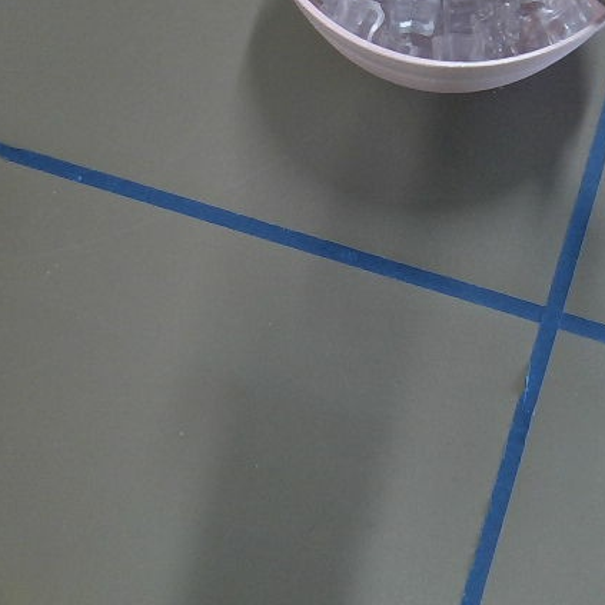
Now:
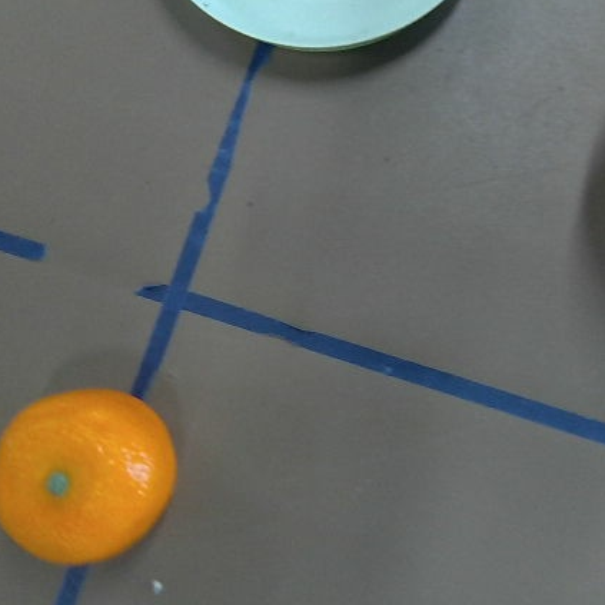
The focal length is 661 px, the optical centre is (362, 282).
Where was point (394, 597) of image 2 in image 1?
[70, 355]
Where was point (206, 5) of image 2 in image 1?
out of view
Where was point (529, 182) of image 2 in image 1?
[206, 27]
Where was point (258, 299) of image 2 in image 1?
out of view
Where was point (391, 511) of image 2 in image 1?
[73, 288]
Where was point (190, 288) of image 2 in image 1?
out of view
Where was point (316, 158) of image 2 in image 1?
[35, 11]
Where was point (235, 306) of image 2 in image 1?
out of view
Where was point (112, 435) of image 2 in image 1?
out of view
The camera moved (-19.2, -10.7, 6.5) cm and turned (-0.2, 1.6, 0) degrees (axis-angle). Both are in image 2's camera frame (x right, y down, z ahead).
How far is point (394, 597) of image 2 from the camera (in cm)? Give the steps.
In image 1: (70, 355)
Lens distortion: small
With the camera's turn undone = (70, 355) rotated by (0.2, -1.6, 0) degrees = (48, 354)
Disparity in x = 48 - 394 = -346 px
Pixels from centre = 48 - 362 = -314 px
Depth = (focal length * move right - pixels from centre * move ahead) / disparity = (661 * (-19.2) - (-314) * 6.5) / (-346) = (-12691.2 - (-2041)) / (-346) = -10650.2 / (-346) = 30.8 cm
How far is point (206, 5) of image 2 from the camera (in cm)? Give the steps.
In image 1: out of view, so can't triangulate
Depth ~ 34.4 cm
